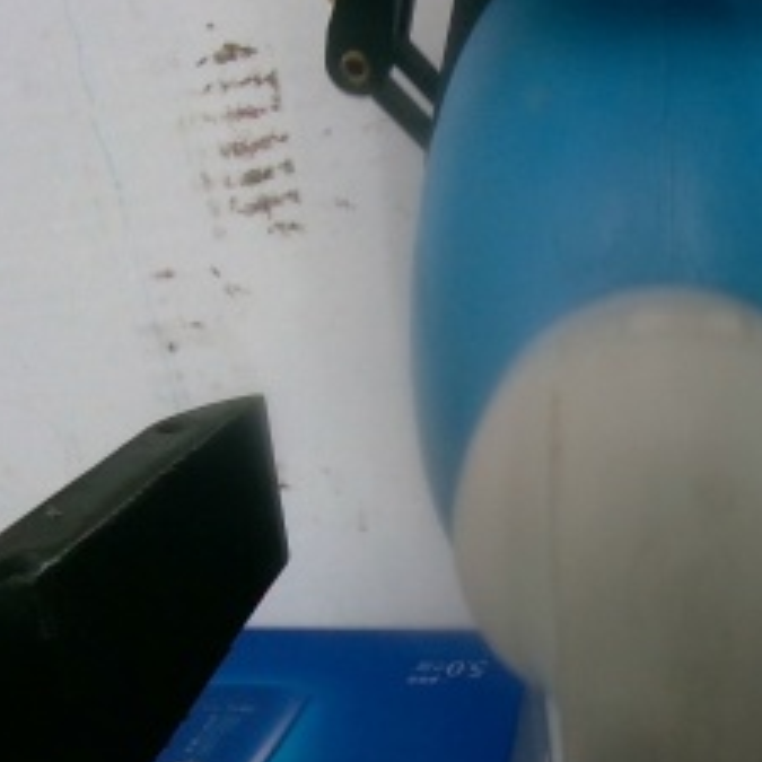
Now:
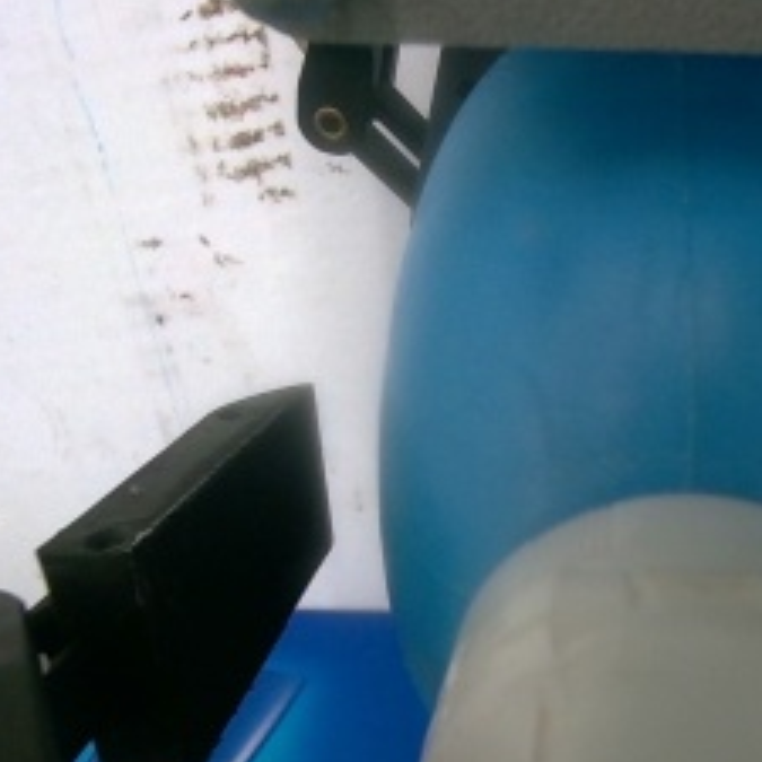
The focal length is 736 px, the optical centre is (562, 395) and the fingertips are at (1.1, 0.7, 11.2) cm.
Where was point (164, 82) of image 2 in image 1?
[180, 124]
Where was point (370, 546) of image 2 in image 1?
[373, 565]
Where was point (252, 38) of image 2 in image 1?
[264, 82]
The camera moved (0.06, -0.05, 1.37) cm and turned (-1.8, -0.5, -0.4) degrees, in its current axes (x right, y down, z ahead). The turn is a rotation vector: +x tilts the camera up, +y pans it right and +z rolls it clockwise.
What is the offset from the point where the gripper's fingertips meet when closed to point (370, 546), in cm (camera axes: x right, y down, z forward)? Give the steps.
Same point in image 1: (373, 565)
Lens distortion: small, but the parallax is too slight for a reliable depth
Estimated depth ≈ 33.5 cm
Right of the camera = (x − centre x) × depth ÷ focal length = (370 − 562) × 33.5 ÷ 736 = -8.7 cm
Down from the camera = (y − centre y) × depth ÷ focal length = (546 − 395) × 33.5 ÷ 736 = 6.9 cm
From the fingertips = (right, down, depth) − fingertips = (-8.7, 6.9, 33.5) − (1.1, 0.7, 11.2) = (-9.8, 6.2, 22.3) cm
Between the fingers? no
